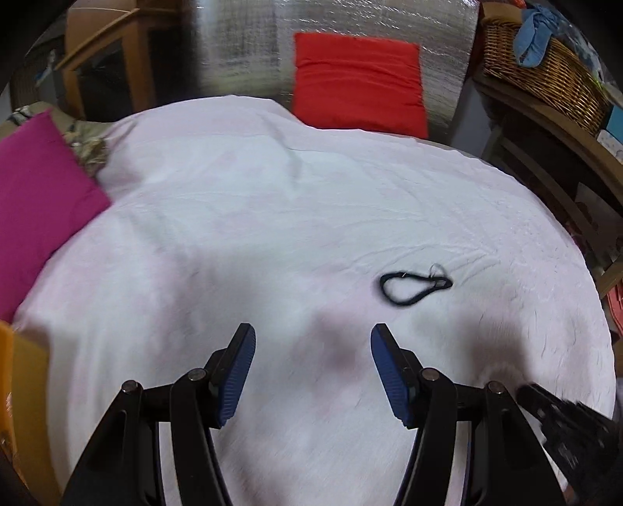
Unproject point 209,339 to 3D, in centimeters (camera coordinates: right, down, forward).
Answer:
(-8.2, 5.8, 17.5)

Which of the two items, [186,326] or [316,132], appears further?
[316,132]

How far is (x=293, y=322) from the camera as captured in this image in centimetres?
18.4

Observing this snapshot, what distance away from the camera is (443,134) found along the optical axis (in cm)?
73.0

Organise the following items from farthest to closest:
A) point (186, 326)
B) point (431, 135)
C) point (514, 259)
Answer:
point (431, 135) > point (514, 259) > point (186, 326)

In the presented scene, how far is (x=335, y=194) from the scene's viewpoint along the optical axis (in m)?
0.289

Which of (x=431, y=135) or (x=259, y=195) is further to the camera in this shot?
(x=431, y=135)

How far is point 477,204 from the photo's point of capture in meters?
0.301

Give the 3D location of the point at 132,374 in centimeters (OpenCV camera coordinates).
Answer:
(-15.2, 9.1, 14.5)

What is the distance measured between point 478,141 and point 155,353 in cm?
121.9

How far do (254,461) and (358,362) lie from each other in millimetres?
107

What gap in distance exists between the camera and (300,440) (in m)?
0.131

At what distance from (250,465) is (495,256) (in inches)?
12.95

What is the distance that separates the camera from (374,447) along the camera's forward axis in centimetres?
12.6

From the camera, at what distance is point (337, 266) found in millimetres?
215

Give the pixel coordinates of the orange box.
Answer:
(19, 389)

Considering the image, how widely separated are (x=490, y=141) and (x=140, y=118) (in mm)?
1247

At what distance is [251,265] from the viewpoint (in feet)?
0.709
